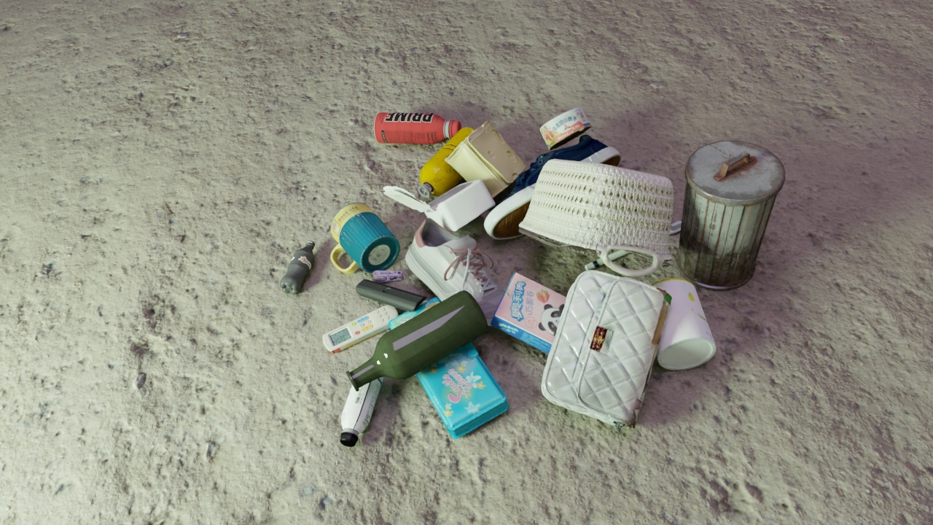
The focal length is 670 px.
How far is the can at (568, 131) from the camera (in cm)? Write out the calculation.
Edges: (543, 139), (586, 115)
Physical size ~ 8.9 cm
Size in pixels = sqrt((586 - 543)**2 + (139 - 115)**2) = 49 px
Distance = focal length * physical size / size in pixels = 670 * 8.9 / 49 = 121.7 cm
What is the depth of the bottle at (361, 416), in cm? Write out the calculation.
Edges: (375, 379), (351, 446)
Physical size ~ 10.2 cm
Size in pixels = sqrt((375 - 351)**2 + (446 - 379)**2) = 71 px
Distance = focal length * physical size / size in pixels = 670 * 10.2 / 71 = 96.3 cm
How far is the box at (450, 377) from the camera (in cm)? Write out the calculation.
Edges: (417, 309), (483, 425)
Physical size ~ 19.7 cm
Size in pixels = sqrt((483 - 417)**2 + (425 - 309)**2) = 133 px
Distance = focal length * physical size / size in pixels = 670 * 19.7 / 133 = 99.2 cm
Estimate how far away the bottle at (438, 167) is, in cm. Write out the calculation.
Edges: (473, 129), (418, 187)
Physical size ~ 15.1 cm
Size in pixels = sqrt((473 - 418)**2 + (187 - 129)**2) = 80 px
Distance = focal length * physical size / size in pixels = 670 * 15.1 / 80 = 126.5 cm
